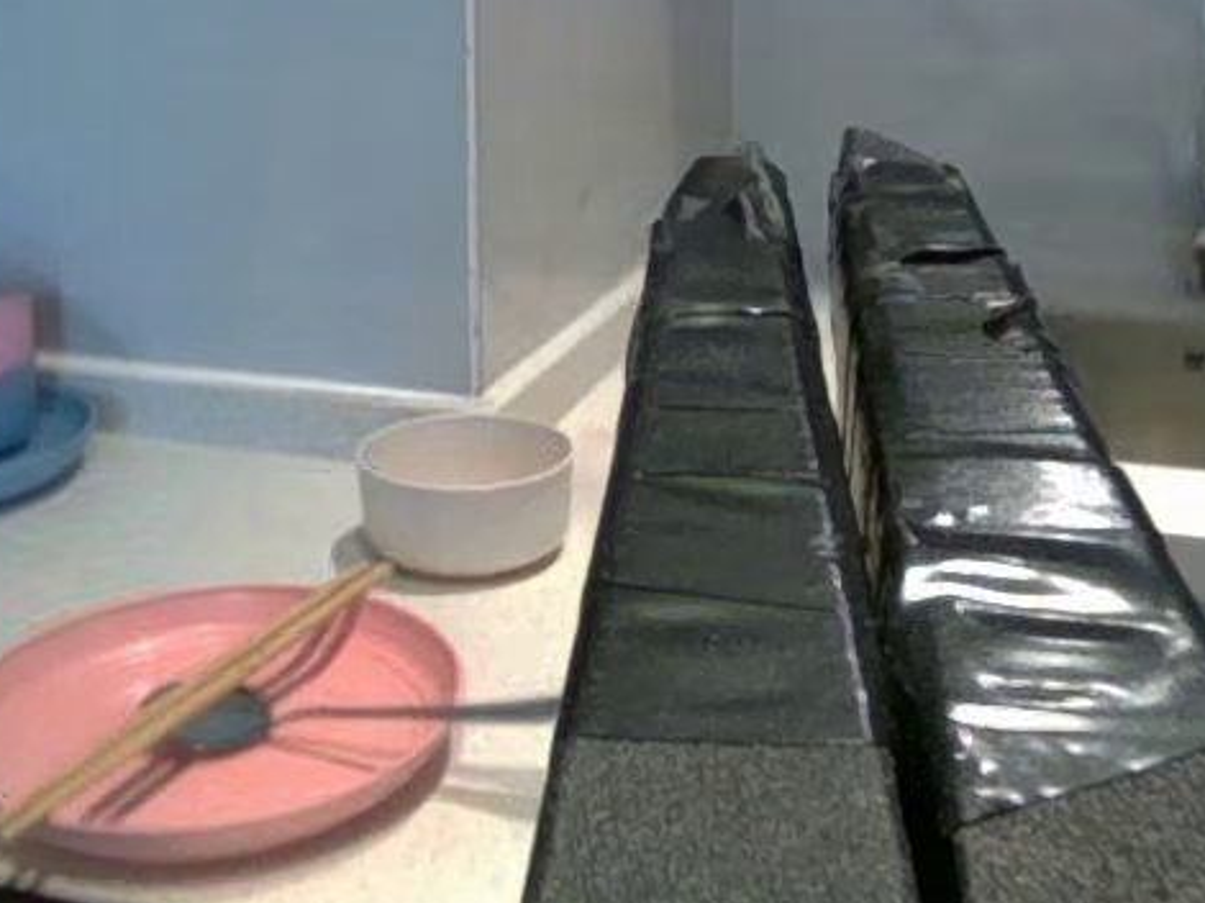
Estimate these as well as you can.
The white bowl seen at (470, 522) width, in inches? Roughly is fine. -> 4
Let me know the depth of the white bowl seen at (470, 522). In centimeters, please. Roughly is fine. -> 82
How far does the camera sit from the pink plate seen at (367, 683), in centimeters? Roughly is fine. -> 71
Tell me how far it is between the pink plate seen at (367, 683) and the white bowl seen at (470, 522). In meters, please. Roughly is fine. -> 0.13
